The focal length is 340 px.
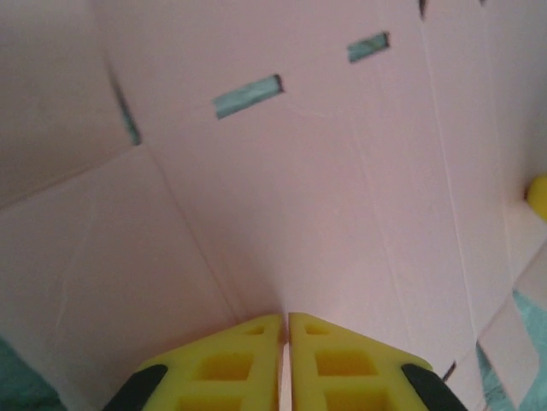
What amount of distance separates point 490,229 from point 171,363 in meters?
0.153

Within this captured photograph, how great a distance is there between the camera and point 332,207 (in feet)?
0.324

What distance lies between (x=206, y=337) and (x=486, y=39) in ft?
0.504

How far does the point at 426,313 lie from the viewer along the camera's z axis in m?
0.135

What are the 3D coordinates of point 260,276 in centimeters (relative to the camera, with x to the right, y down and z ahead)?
(-0.5, 1.8, 8.8)

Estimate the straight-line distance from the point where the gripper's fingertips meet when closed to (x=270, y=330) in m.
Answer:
0.016

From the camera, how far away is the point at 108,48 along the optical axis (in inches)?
2.51

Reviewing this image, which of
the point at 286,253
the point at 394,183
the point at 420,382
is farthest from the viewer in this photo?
the point at 394,183

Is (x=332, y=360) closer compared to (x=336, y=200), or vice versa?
(x=332, y=360)

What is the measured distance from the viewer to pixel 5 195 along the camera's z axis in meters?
0.058

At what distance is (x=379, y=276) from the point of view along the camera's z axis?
0.377 feet

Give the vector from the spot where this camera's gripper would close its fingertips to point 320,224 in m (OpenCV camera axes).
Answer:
(0.011, -0.030, 0.004)

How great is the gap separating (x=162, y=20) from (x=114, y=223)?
0.043 m

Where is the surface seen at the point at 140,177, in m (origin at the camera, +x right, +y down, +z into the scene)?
(-0.029, -0.006, 0.070)

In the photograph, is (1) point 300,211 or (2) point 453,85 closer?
(1) point 300,211

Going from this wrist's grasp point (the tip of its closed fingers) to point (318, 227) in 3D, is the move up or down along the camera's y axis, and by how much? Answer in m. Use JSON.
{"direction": "up", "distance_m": 0.029}

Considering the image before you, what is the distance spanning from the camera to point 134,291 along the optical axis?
72 millimetres

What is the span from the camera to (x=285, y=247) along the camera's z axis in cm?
9.1

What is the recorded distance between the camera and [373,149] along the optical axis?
105 millimetres

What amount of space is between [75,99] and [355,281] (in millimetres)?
90

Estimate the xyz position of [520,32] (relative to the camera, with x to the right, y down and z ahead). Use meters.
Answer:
(0.110, -0.078, 0.151)

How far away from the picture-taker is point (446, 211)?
133mm

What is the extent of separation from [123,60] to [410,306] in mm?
122

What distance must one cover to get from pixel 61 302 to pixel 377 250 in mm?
90

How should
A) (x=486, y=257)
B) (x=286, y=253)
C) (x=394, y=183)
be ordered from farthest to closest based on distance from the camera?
1. (x=486, y=257)
2. (x=394, y=183)
3. (x=286, y=253)

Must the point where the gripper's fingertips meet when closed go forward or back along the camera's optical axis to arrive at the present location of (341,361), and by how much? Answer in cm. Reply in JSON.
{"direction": "back", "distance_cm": 2.2}

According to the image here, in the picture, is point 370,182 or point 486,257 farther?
point 486,257
